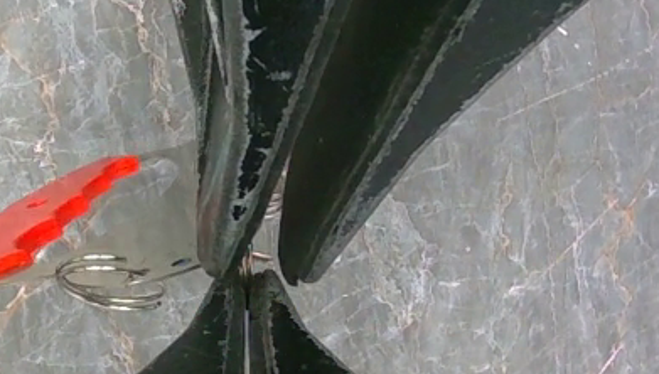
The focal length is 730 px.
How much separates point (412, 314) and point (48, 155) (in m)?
0.197

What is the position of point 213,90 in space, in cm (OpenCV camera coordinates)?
(-2.0, -1.7, 12.5)

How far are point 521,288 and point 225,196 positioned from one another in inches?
12.55

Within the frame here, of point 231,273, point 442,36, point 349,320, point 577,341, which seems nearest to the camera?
point 442,36

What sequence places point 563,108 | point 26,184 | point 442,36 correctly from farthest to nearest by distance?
point 563,108 > point 26,184 > point 442,36

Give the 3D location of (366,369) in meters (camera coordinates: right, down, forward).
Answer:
(0.018, 0.093, 0.374)

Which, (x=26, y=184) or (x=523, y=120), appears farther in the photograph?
(x=523, y=120)

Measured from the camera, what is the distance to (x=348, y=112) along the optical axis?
0.339 ft

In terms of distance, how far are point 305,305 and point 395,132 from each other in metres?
0.260

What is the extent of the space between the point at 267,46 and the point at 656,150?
15.23 inches

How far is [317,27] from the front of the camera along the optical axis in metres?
0.087

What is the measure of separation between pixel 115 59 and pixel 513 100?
200 millimetres

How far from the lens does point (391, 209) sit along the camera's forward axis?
1.193 ft

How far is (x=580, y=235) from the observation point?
41.5 centimetres

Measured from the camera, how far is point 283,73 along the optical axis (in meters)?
0.092

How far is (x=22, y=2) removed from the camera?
0.916 feet

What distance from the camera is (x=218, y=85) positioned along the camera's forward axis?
0.405 ft

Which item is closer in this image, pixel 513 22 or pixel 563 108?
pixel 513 22

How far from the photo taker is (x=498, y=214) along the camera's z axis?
390mm

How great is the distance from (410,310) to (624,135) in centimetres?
15.4

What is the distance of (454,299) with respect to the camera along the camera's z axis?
388 millimetres

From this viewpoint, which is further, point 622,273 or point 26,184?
point 622,273

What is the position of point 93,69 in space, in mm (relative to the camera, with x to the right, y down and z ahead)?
(-98, -49, 295)
